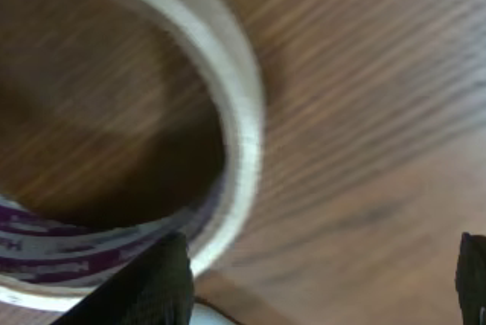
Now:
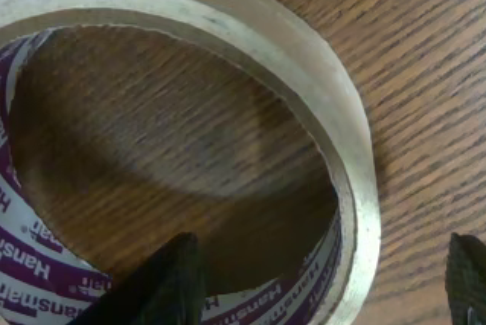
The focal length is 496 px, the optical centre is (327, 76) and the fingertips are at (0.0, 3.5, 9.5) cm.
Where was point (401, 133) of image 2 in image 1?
[285, 70]
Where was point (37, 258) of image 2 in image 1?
out of view
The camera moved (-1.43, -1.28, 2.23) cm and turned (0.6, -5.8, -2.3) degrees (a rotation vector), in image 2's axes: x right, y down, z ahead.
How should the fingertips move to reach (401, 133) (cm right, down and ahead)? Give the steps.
In image 1: (285, 70)
Lens distortion: small
Without the rotation = (285, 70) rotated by (-0.6, 5.8, 2.3) degrees = (335, 75)
Shift in x = 335 - 401 = -66 px
Pixels from centre = 335 - 327 = 8 px
Depth = (focal length * move right - pixels from centre * move ahead) / shift = (496 * (-1.43) - 8 * 2.23) / (-66) = (-709.28 - 17.84) / (-66) = -727.12 / (-66) = 11.0 cm
Right of the camera = (x - centre x) * depth / focal length = (401 - 327) * 11.0 / 496 = 1.6 cm
Down from the camera = (y - centre y) * depth / focal length = (133 - 76) * 11.0 / 496 = 1.3 cm
Offset = (right, down, depth) - fingertips = (1.6, 1.3, 11.0) - (0.0, 3.5, 9.5) = (1.6, -2.2, 1.5) cm
Between the fingers? no
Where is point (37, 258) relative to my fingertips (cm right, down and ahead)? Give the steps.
In image 1: out of view, so can't triangulate
Estimated depth ~ 11.4 cm
Right of the camera = (x - centre x) * depth / focal length = (37 - 327) * 11.4 / 496 = -6.7 cm
Down from the camera = (y - centre y) * depth / focal length = (258 - 76) * 11.4 / 496 = 4.2 cm
Offset = (right, down, depth) - fingertips = (-6.7, 4.2, 11.4) - (0.0, 3.5, 9.5) = (-6.7, 0.7, 1.9) cm
Between the fingers? no
